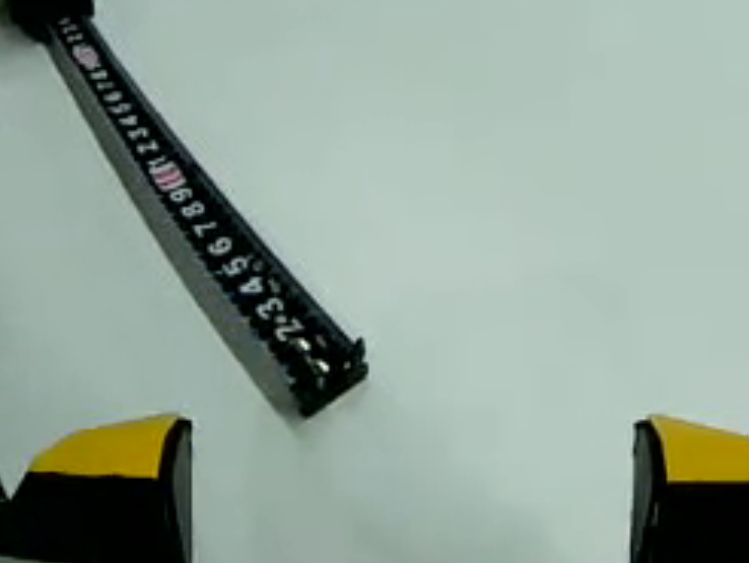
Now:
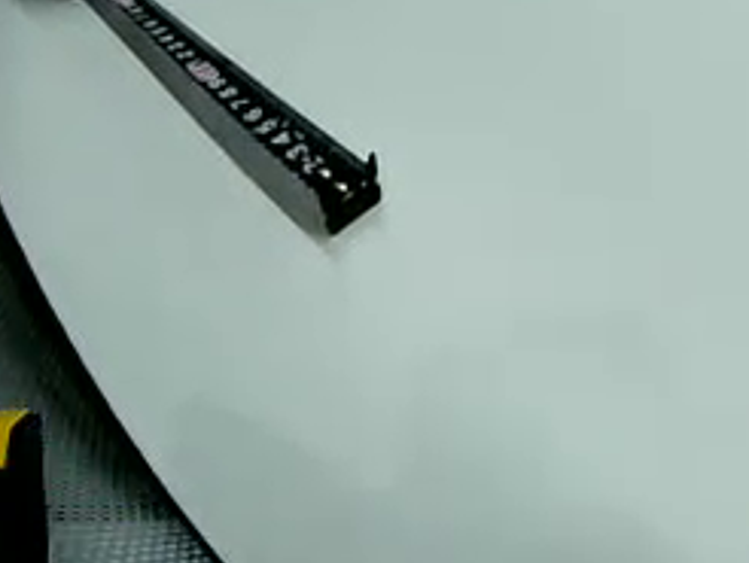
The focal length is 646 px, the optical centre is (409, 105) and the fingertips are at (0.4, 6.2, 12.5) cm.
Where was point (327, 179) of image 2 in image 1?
[304, 352]
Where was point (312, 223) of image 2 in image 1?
[281, 402]
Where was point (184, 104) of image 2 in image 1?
[142, 212]
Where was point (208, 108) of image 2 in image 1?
[168, 226]
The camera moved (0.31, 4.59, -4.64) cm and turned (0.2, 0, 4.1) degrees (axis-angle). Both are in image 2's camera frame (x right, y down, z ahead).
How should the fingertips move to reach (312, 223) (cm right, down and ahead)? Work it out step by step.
In image 1: (281, 402)
Lens distortion: too large to triangulate
Estimated depth ≈ 21.5 cm
Right of the camera = (x − centre x) × depth ÷ focal length = (312 − 409) × 21.5 ÷ 646 = -3.2 cm
Down from the camera = (y − centre y) × depth ÷ focal length = (223 − 105) × 21.5 ÷ 646 = 3.9 cm
From the fingertips = (right, down, depth) − fingertips = (-3.2, 3.9, 21.5) − (0.4, 6.2, 12.5) = (-3.6, -2.3, 9.0) cm
If I closed now, would that point be between the fingertips? no
